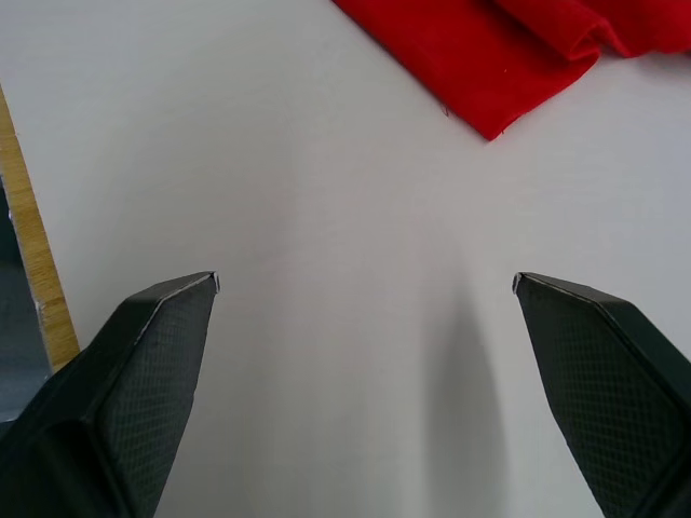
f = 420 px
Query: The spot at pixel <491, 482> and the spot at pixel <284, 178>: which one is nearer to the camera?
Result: The spot at pixel <491, 482> is nearer.
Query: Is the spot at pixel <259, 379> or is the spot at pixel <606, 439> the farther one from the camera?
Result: That would be the spot at pixel <259, 379>.
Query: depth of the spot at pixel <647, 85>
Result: About 174 mm from the camera.
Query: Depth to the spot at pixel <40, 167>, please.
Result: 124 mm from the camera.
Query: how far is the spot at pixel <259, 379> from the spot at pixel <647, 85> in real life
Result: roughly 192 mm
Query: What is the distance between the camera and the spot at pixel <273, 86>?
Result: It's about 150 mm away.
